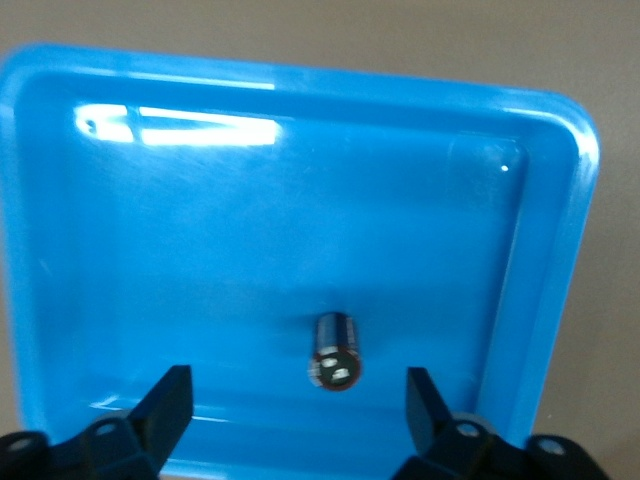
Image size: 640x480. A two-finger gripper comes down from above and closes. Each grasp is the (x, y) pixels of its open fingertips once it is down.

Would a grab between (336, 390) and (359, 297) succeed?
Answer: Yes

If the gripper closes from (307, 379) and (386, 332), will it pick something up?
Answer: Yes

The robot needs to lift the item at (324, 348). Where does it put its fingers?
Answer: [[295, 344], [374, 341]]

